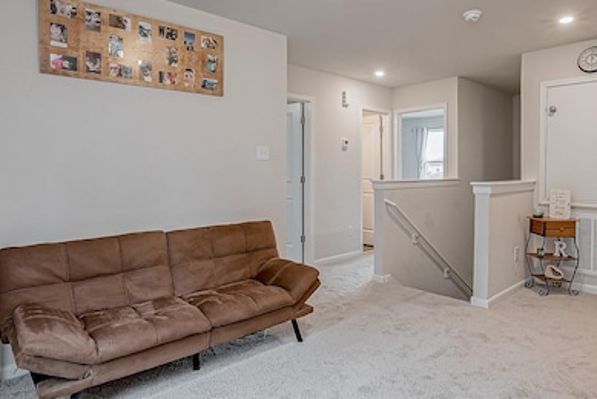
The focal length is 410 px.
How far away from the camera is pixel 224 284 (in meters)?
3.00

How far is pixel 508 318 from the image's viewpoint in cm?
329

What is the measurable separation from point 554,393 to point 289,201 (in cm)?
353

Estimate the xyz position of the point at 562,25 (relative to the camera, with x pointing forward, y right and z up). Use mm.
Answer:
(3311, 2290, 1510)

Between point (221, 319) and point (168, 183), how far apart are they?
1.19 m

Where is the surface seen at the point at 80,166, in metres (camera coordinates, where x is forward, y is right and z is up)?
(2.75, -1.39, 0.22)

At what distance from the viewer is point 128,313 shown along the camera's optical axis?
243 cm

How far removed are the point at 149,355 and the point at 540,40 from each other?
4.16 meters

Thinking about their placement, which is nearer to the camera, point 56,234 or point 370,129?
point 56,234

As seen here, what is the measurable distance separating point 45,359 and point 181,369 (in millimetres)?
852

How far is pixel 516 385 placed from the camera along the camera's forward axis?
228 centimetres

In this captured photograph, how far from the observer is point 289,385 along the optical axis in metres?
2.37

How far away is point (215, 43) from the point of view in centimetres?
332

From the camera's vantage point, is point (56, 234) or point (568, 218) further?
point (568, 218)

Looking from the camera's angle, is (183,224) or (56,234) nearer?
(56,234)

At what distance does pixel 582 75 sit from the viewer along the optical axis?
3.78 metres

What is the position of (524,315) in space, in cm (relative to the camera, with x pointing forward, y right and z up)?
(336, 187, -95)

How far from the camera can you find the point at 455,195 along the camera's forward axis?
17.5 ft

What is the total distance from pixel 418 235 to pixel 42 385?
12.2 ft

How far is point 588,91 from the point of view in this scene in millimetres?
3756

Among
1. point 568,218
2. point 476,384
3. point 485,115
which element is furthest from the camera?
point 485,115

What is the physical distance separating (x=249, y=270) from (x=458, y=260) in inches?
134

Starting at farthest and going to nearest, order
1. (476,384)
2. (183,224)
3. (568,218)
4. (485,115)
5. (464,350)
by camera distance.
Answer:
(485,115) → (568,218) → (183,224) → (464,350) → (476,384)
